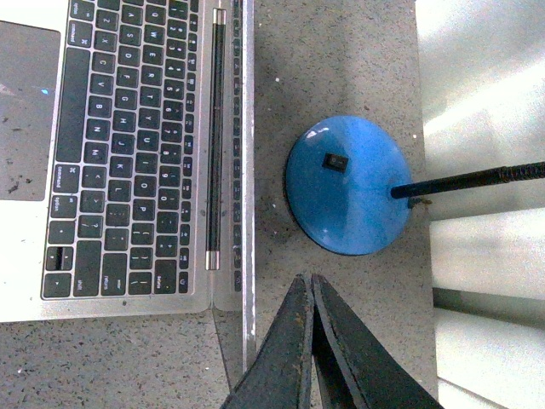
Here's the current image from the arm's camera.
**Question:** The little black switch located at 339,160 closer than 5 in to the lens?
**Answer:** no

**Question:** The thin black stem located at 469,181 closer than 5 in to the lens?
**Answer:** no

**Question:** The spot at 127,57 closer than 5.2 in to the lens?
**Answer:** no

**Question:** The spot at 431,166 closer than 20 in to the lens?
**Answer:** yes

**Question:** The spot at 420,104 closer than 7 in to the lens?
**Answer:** no

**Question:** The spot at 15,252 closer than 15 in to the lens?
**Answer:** yes

